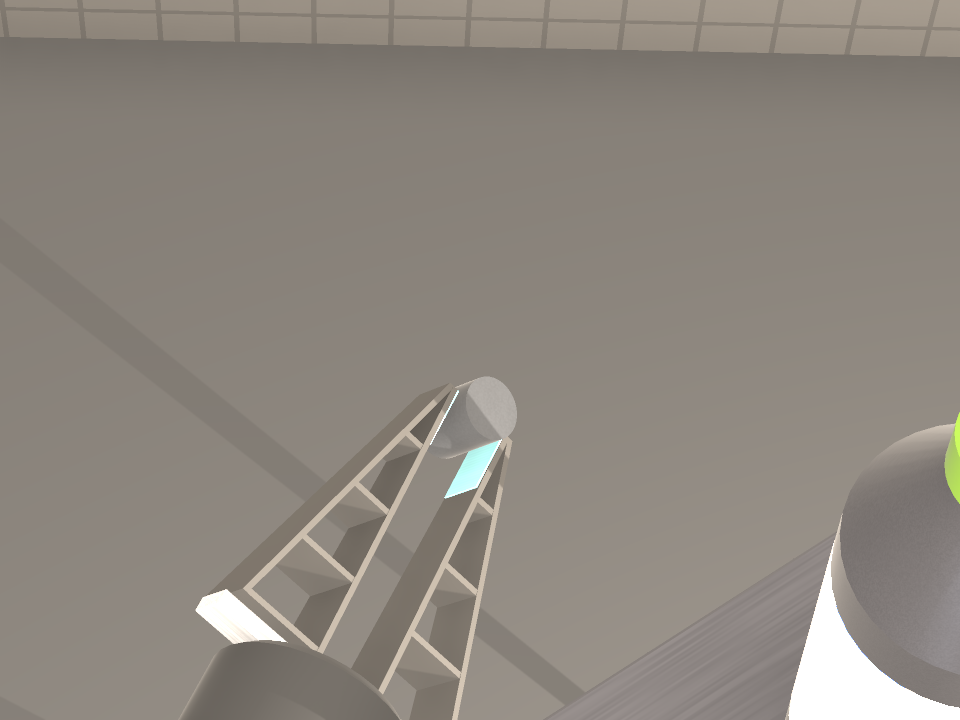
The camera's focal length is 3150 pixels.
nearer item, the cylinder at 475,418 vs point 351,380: The cylinder at 475,418
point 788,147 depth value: 1219mm
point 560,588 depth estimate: 1112mm
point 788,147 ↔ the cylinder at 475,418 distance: 269mm
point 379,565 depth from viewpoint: 1114mm
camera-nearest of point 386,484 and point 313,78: Point 386,484
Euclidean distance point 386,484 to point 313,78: 283mm
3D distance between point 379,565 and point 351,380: 78mm
